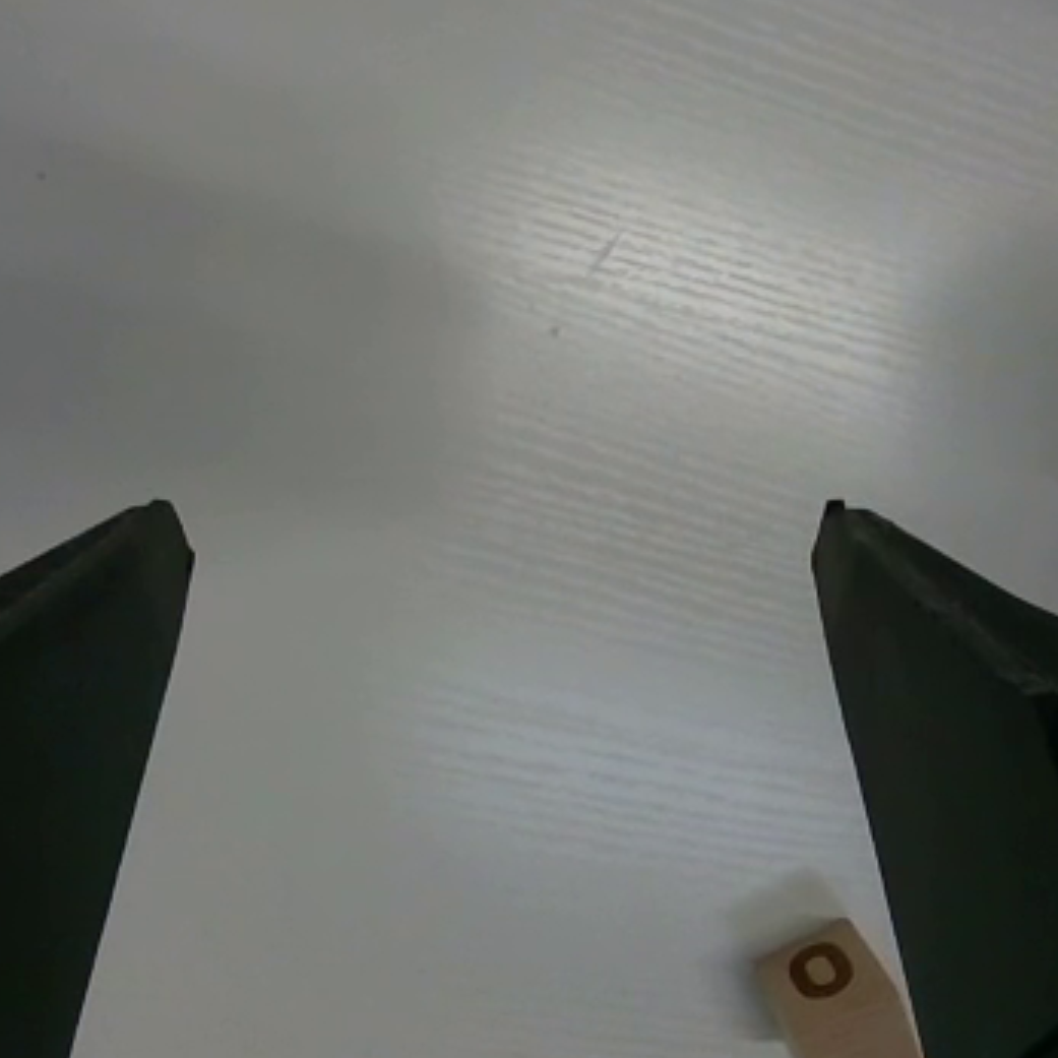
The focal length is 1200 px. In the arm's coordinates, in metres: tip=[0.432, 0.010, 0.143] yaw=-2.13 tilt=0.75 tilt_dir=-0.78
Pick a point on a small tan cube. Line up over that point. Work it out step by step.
Small tan cube: pixel (830, 995)
Going straight down, the gripper lands at: (402, 377)
Gap right in the image ≈ 0.106 m
Gap up in the image ≈ -0.167 m
Image right, in the arm's axes = (cos(yaw), sin(yaw)) = (cos(-2.13), sin(-2.13)) = (-0.531, -0.848)
Image up, in the arm's axes = (-sin(yaw), cos(yaw)) = (0.848, -0.531)
Move = gap right * image right + gap up * image up = 0.106 * (-0.531, -0.848) + (-0.167) * (0.848, -0.531) = (-0.198, -0.001) m
Goal = tip + move = (0.432, 0.010) + (-0.198, -0.001) = (0.234, 0.009) m
Length of the move = sqrt((-0.198)^2 + (-0.001)^2) = 0.198 m
Lined up already (within 0.02 m)? 0.198 >= 0.02, so no
